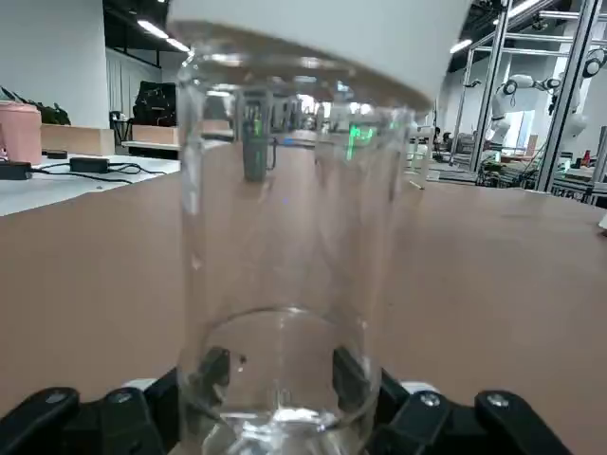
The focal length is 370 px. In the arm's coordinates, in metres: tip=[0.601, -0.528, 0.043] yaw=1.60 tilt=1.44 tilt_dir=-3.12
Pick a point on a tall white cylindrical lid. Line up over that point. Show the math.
Tall white cylindrical lid: pixel (399, 40)
Spot straight below the gripper: (280, 437)
Error right in the picture: about 0.022 m
Error up in the picture: about -0.052 m (as if seen from straight overhead; perspective puts the point's pixel above the landing spot)
Picture right, in the arm's axes = (cos(yaw), sin(yaw)) = (cos(1.60), sin(1.60)) = (-0.029, 1.000)
Picture up, in the arm's axes = (-sin(yaw), cos(yaw)) = (-1.000, -0.029)
Move = error right * picture right + error up * picture up = 0.022 * (-0.029, 1.000) + (-0.052) * (-1.000, -0.029) = (0.051, 0.024) m
Target = tip + move = (0.601, -0.528) + (0.051, 0.024) = (0.652, -0.504) m
Distance to move = sqrt(0.051^2 + 0.024^2) = 0.056 m
Lined up before moving (within 0.02 m)? 0.056 >= 0.02, so no
